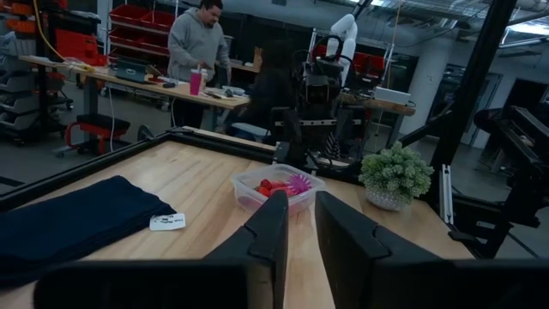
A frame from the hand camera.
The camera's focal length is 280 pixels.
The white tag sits 36.8 cm from the gripper's fingertips.
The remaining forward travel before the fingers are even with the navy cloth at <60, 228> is 19.7 cm.
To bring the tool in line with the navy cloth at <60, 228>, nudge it left.
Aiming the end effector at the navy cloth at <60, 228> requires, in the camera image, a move down.
